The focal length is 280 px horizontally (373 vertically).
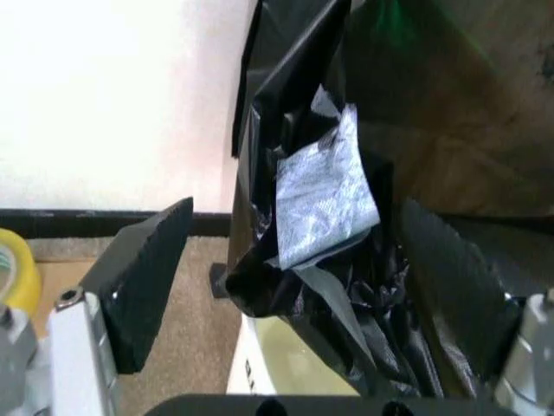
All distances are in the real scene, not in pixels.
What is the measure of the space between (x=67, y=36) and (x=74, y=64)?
2.6 centimetres

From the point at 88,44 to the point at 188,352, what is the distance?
365mm

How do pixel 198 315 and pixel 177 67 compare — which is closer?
pixel 177 67

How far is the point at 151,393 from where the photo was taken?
16.52 inches

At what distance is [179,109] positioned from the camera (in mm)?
422

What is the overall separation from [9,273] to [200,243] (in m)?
0.293

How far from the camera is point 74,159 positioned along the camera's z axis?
42.3cm

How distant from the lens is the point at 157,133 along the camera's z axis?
0.437 meters

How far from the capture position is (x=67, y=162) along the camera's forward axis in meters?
0.424

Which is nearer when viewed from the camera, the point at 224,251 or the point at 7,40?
the point at 7,40

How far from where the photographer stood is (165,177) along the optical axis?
1.601ft

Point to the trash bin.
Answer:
(277, 365)

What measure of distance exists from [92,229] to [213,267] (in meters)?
0.226

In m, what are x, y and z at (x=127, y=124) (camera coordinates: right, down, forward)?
(-0.224, -0.095, 0.414)

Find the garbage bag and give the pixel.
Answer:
(325, 204)

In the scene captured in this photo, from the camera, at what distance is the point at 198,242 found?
58.4cm

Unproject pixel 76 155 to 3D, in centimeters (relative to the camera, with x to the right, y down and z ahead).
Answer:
(-30.7, -6.2, 42.2)

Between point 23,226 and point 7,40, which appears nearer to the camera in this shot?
point 7,40

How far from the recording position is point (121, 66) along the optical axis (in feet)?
1.202
